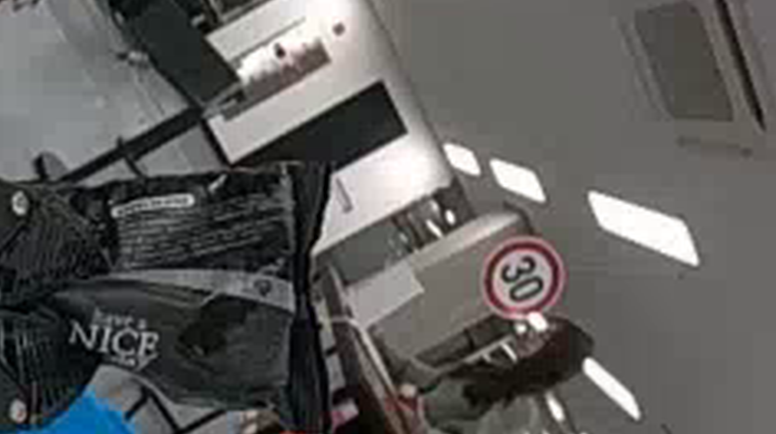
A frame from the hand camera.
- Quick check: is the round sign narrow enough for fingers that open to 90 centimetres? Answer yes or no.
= yes
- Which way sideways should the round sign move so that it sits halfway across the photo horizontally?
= left
